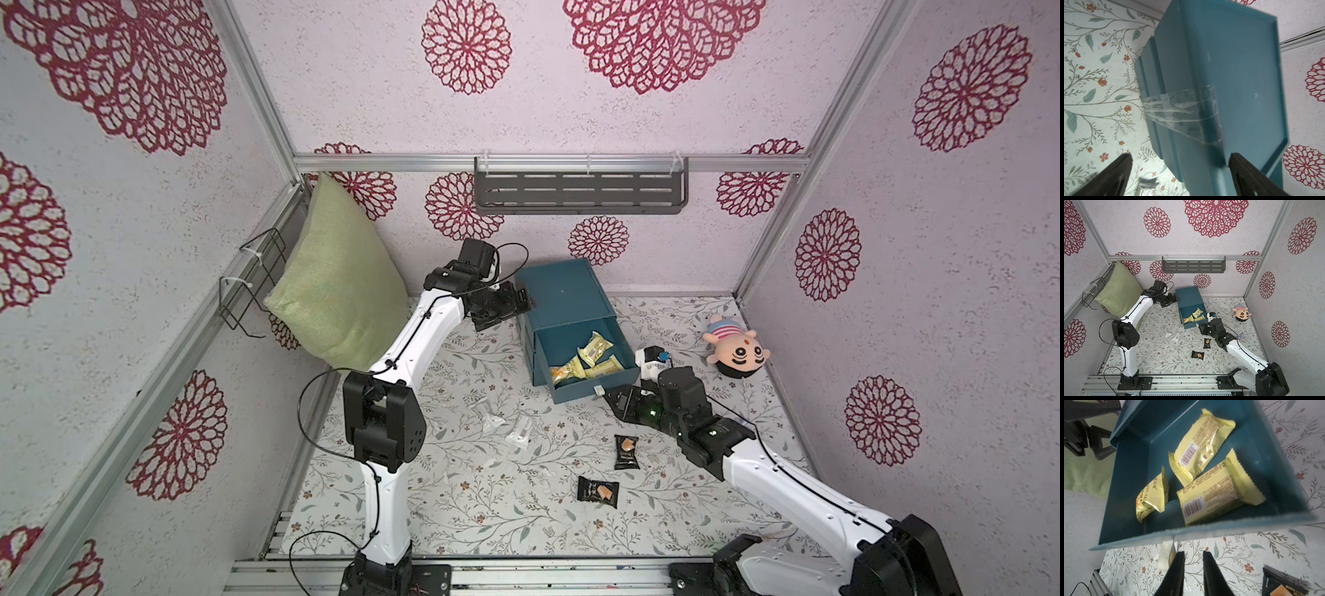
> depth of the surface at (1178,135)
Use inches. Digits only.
5.2
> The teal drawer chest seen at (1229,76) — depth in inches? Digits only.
4.5
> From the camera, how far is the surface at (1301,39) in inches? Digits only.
21.2
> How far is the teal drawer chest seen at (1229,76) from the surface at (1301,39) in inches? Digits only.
25.4
